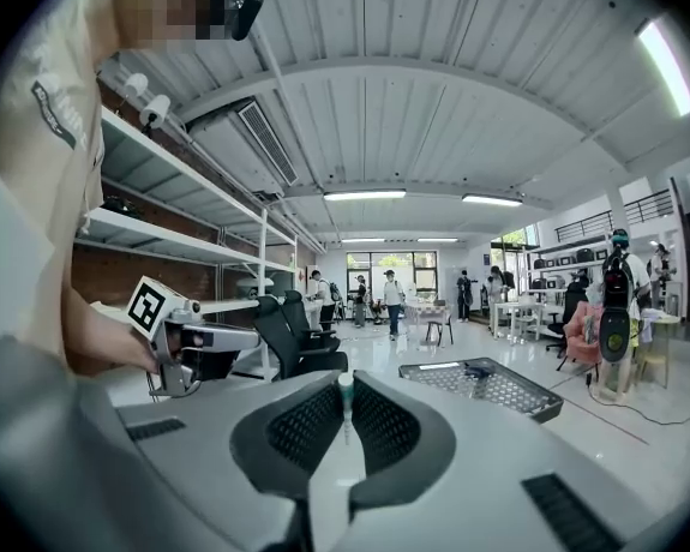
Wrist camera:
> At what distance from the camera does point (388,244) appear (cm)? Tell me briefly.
Approximately 524 cm.
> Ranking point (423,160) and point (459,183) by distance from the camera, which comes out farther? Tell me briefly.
Point (459,183).
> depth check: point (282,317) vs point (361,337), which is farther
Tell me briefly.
The more distant is point (361,337).
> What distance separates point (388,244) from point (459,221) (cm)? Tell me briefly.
About 207 cm.
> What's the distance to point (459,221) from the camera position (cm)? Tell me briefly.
It's roughly 420 cm from the lens.
